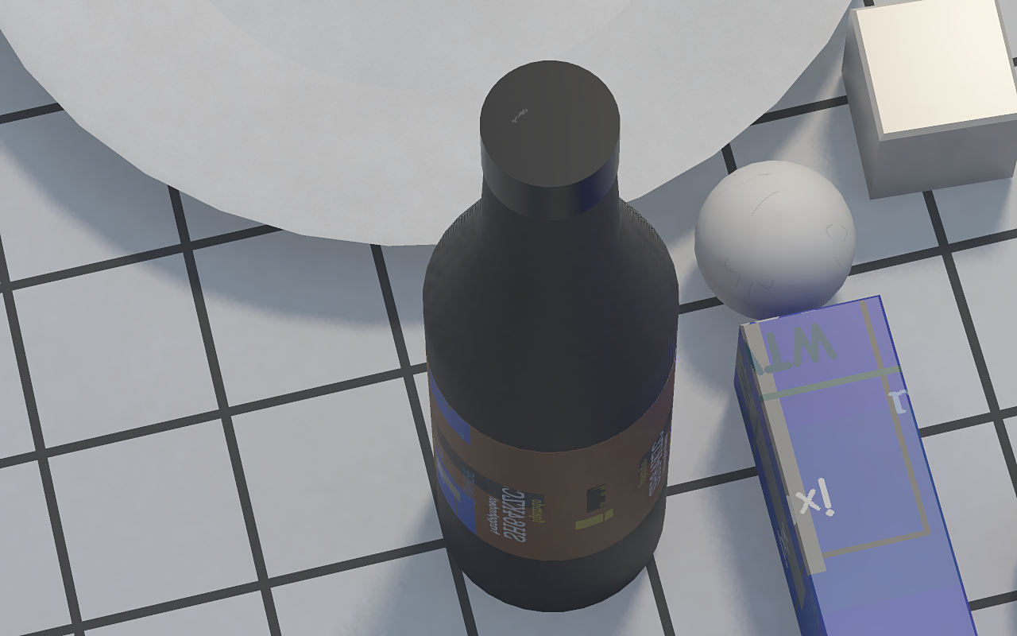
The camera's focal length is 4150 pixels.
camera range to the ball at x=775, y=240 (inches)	42.5
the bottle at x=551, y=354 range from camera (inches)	37.1
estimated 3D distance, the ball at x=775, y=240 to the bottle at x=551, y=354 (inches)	6.0
